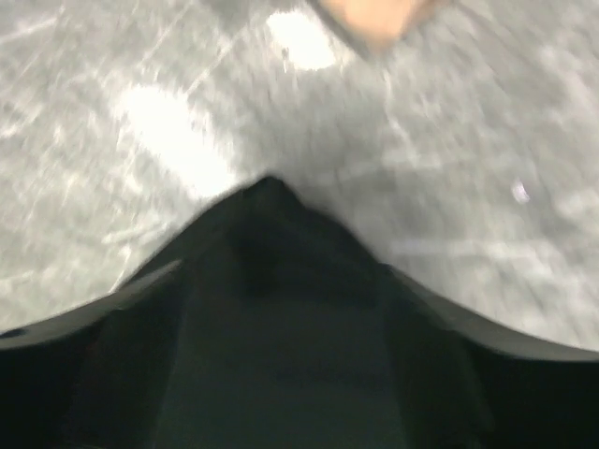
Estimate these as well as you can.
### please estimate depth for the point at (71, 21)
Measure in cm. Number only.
16

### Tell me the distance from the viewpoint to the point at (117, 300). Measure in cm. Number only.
10

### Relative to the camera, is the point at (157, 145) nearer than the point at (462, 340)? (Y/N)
N

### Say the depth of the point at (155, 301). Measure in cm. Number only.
12

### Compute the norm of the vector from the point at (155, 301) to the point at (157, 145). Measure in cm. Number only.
9

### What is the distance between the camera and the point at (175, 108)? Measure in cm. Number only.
17

